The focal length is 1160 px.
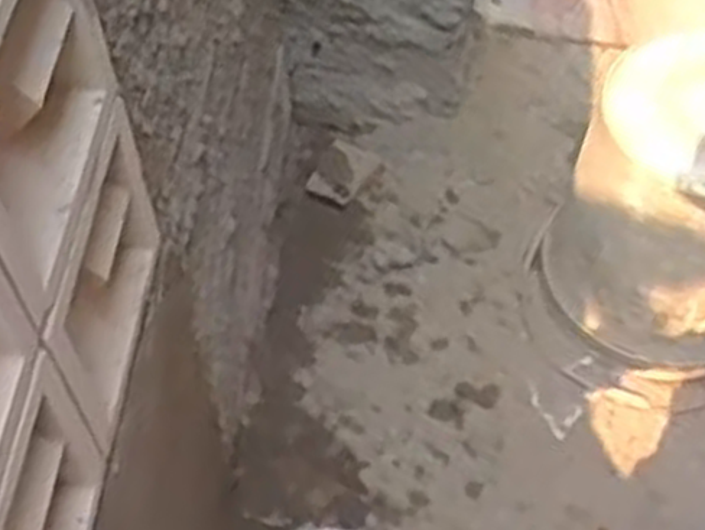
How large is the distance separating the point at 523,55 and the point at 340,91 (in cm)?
35.5

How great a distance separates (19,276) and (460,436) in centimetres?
90.1

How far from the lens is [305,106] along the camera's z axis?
1.70m

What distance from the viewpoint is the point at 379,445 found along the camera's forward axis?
1469 millimetres

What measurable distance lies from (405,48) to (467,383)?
450 mm

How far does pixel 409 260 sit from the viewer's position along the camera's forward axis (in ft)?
5.24

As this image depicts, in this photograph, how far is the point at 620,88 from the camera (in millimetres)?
1247

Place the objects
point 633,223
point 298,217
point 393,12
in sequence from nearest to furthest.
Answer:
point 633,223, point 393,12, point 298,217

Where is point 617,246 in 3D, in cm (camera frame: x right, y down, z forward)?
(30.9, -2.3, 137.7)

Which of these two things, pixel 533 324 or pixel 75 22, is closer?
pixel 75 22

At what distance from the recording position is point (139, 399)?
932mm

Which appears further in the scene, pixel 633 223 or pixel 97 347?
pixel 633 223

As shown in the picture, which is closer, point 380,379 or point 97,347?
point 97,347

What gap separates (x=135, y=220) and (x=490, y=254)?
2.641 feet

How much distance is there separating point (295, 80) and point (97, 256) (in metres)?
0.86

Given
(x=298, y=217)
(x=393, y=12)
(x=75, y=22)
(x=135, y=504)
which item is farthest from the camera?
(x=298, y=217)

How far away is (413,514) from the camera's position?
1.42 m

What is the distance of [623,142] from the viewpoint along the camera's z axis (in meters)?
1.26

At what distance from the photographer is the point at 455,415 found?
1.47 metres

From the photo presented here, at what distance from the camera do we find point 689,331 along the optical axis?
1412mm

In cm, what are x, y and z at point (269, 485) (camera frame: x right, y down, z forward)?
(-10.2, 26.9, 143.0)

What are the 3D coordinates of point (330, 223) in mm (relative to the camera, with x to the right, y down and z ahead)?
(-32, -59, 1627)

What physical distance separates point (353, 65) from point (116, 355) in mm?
812
